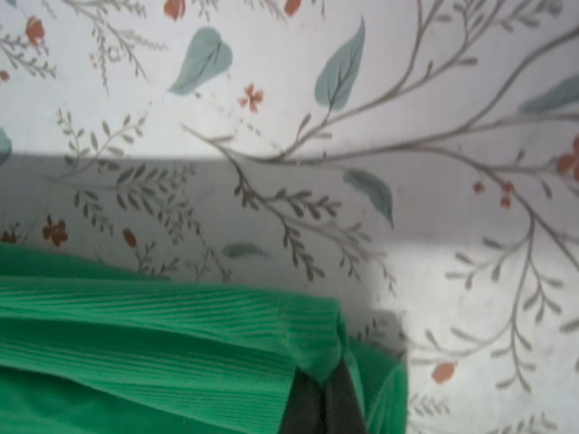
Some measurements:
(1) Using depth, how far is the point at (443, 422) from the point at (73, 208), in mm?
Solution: 202 mm
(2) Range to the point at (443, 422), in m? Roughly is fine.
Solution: 0.14 m
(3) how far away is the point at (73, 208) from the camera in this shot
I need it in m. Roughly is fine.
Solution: 0.18 m
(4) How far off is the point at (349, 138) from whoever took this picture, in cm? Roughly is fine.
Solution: 13 cm
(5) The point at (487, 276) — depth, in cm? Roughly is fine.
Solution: 12 cm
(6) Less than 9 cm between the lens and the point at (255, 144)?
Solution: No
